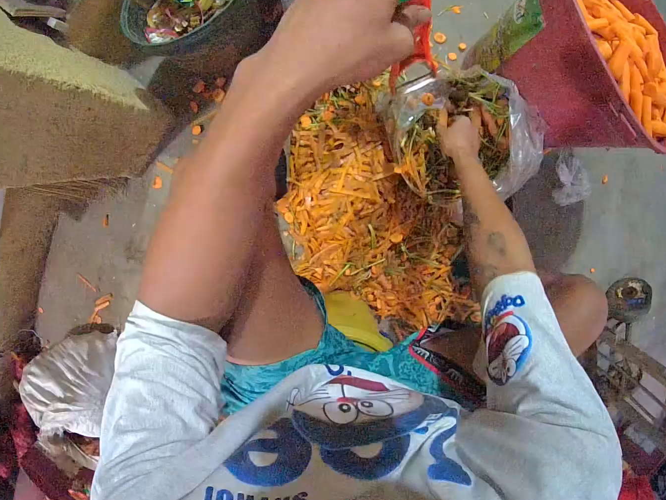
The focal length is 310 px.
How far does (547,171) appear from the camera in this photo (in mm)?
768

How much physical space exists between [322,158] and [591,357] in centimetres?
143.6

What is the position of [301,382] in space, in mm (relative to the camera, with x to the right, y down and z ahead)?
(-39, 159, 345)

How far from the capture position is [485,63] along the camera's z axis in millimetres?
558

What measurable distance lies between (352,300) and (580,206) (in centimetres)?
86.1

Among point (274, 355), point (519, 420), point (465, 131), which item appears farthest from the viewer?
point (465, 131)

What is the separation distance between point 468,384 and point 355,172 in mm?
486

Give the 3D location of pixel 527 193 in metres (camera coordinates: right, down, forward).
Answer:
(0.591, -0.167, 0.784)

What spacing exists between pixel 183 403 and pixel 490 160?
27.57 inches

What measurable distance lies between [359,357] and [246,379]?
0.185 metres

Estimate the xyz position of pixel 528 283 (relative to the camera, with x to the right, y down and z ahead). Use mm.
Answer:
(216, 40, 289)

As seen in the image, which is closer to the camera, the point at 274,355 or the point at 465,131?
the point at 274,355

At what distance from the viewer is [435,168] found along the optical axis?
633 millimetres

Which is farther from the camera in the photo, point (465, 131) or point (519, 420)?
point (465, 131)

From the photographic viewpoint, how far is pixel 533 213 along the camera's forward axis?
796mm

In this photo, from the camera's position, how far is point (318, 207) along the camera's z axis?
0.736m

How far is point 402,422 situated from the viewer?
0.227 meters

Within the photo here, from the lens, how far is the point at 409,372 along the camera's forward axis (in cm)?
44.7

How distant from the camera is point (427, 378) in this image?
0.439 m

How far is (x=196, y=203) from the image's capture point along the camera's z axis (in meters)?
0.190

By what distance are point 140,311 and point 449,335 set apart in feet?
1.497

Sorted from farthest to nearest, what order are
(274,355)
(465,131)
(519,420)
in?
(465,131)
(274,355)
(519,420)

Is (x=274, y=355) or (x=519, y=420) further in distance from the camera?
(x=274, y=355)
